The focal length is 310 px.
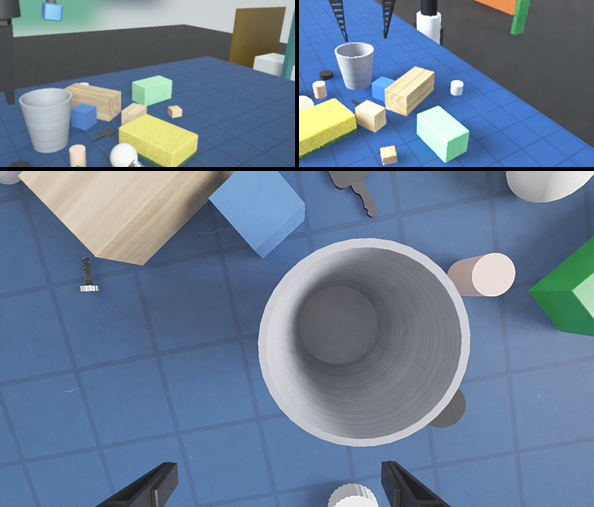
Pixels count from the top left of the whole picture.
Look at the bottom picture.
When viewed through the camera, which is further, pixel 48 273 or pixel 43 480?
pixel 43 480

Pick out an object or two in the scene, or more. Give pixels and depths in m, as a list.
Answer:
- cube [260,207]: 0.152 m
- cap [483,275]: 0.160 m
- key [355,186]: 0.178 m
- cup [363,341]: 0.190 m
- bolt [88,277]: 0.185 m

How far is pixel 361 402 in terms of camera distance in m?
0.144

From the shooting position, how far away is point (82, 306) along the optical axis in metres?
0.193

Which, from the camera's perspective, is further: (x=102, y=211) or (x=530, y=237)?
(x=530, y=237)

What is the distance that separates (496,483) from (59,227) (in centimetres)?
32.2

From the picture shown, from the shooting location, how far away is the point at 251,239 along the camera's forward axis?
154mm

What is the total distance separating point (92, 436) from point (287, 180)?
20.6 centimetres

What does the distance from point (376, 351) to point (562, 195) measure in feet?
0.401

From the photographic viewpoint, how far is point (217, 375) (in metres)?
0.199

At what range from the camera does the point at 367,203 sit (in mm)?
180

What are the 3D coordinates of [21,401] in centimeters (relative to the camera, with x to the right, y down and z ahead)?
(-18.1, 4.1, 20.3)

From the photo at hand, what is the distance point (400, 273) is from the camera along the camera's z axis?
0.126 metres

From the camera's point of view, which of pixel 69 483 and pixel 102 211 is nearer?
pixel 102 211

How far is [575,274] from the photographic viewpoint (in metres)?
0.167

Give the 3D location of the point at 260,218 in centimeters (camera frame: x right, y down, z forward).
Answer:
(-1.8, -6.0, 15.2)

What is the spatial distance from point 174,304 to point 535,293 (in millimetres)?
218

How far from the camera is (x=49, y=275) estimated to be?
0.627ft
